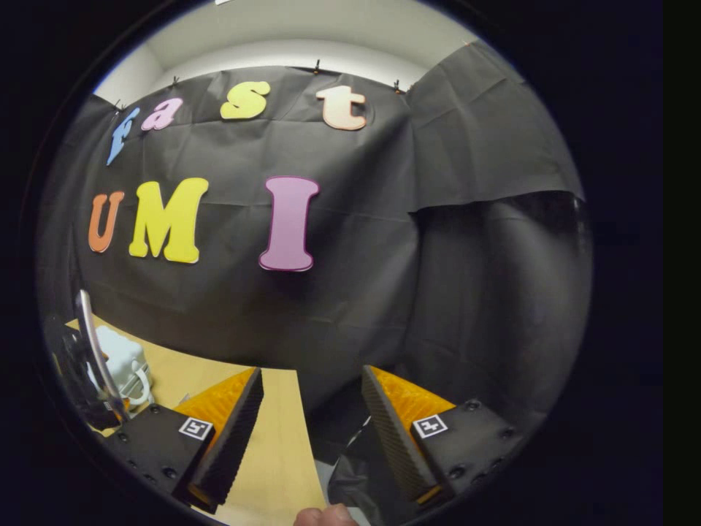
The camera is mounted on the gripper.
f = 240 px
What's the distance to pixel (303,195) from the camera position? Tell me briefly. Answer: The photo places pixel (303,195) at a depth of 694 millimeters.
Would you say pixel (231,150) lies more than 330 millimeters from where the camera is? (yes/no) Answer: Yes
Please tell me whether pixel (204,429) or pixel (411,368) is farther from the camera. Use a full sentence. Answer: Checking pixel (204,429) against pixel (411,368), the farther from the camera turns out to be pixel (411,368).
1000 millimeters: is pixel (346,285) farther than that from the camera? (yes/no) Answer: No
